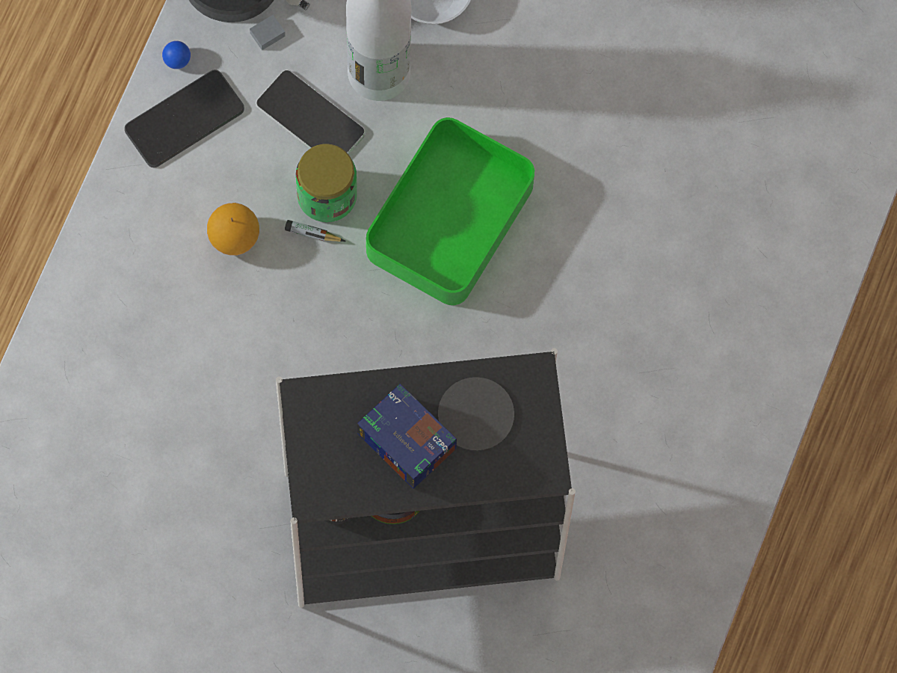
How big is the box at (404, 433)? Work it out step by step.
Real span ~ 10.5 cm
Endpoints: (377, 406), (437, 466)
Apparent span = sqrt((437 - 377)**2 + (466 - 406)**2) = 85 px
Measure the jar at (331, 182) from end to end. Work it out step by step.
Real span ~ 8.2 cm
Endpoints: (296, 184), (355, 181)
Apparent span = sqrt((355 - 296)**2 + (184 - 181)**2) = 59 px
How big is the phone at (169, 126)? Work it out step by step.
Real span ~ 15.9 cm
Endpoints: (136, 148), (231, 88)
Apparent span = sqrt((231 - 136)**2 + (148 - 88)**2) = 112 px
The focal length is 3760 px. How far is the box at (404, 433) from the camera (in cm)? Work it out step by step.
Distance from the camera = focal length * real span / apparent span = 3760 * 10.5 / 85 = 464.5 cm
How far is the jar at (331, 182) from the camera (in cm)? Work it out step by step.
Distance from the camera = focal length * real span / apparent span = 3760 * 8.2 / 59 = 522.6 cm
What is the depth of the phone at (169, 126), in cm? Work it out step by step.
Distance from the camera = focal length * real span / apparent span = 3760 * 15.9 / 112 = 533.8 cm
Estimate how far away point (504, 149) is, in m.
5.193
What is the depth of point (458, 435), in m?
4.659
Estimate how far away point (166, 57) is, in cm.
524.4
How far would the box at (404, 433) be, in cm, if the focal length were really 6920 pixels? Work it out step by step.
Distance from the camera = focal length * real span / apparent span = 6920 * 10.5 / 85 = 854.8 cm
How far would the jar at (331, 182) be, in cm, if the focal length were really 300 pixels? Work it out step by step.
Distance from the camera = focal length * real span / apparent span = 300 * 8.2 / 59 = 41.7 cm
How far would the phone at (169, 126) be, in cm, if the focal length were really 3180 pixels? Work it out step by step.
Distance from the camera = focal length * real span / apparent span = 3180 * 15.9 / 112 = 451.4 cm
